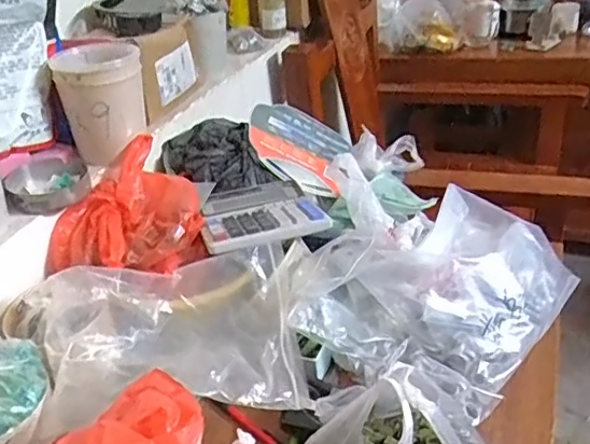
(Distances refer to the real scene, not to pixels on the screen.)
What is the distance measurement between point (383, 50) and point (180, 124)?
1032mm

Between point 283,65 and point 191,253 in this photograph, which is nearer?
point 191,253

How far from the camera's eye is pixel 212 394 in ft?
2.06

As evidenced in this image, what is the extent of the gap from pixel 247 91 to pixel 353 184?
49.8 centimetres

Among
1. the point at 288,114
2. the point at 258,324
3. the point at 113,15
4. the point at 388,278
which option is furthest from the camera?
the point at 288,114

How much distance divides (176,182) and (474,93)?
1.23 m

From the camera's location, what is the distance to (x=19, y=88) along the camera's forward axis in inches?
30.81

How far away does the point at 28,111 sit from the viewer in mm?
784

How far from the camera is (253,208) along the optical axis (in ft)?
2.69

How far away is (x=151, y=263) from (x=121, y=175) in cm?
13.8

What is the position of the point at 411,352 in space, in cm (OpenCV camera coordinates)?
(14.3, 16.0, 74.7)

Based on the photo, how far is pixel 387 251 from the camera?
77.6 centimetres

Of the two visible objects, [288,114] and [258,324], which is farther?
[288,114]

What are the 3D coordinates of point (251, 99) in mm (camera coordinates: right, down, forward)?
(-87, -244, 1215)

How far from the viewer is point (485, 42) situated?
1.88m

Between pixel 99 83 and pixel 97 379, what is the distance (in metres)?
0.37

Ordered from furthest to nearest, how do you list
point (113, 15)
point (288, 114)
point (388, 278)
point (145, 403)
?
point (288, 114), point (113, 15), point (388, 278), point (145, 403)

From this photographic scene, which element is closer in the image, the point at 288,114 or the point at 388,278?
the point at 388,278

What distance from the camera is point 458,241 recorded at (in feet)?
2.84

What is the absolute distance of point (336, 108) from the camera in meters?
1.53

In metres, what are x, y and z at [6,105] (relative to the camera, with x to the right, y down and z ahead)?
(-0.363, -0.147, 0.769)

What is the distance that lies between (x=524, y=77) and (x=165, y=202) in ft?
4.12

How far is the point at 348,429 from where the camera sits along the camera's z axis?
1.757ft
